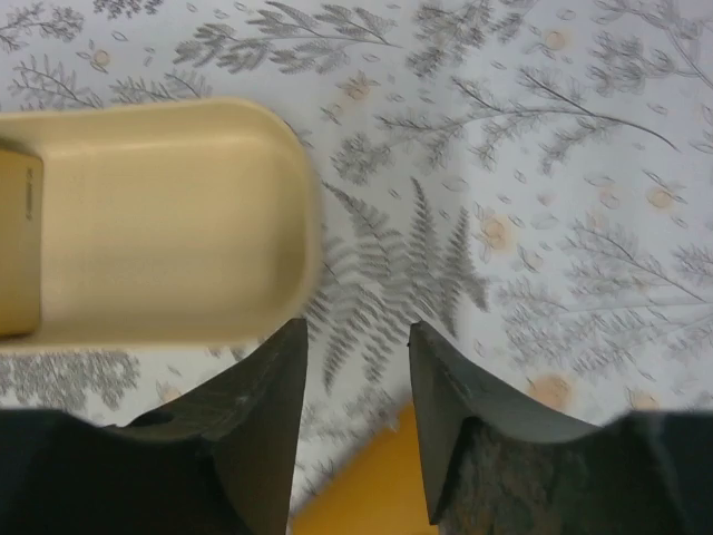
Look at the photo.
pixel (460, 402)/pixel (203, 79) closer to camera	Pixel (460, 402).
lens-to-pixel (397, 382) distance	231 mm.
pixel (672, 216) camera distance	222 mm.
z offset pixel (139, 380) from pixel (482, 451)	181 mm.
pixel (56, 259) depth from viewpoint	240 mm.
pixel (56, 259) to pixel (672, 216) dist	299 mm.
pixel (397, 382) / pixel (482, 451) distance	174 mm.
